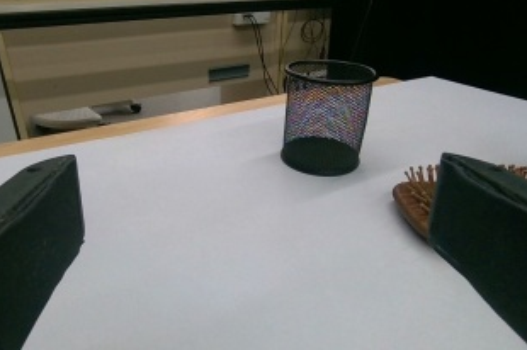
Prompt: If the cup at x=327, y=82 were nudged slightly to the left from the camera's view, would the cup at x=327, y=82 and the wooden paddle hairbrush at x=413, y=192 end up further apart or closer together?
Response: Further apart.

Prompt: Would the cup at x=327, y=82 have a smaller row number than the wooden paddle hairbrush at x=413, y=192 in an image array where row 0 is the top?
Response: Yes.

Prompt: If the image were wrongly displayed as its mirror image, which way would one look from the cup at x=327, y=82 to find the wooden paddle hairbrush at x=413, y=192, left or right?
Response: Left.

